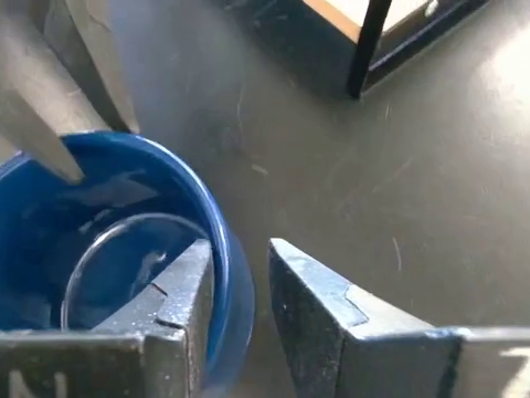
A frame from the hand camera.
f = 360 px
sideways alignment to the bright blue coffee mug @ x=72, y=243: 7.4 cm to the left
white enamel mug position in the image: no white enamel mug visible
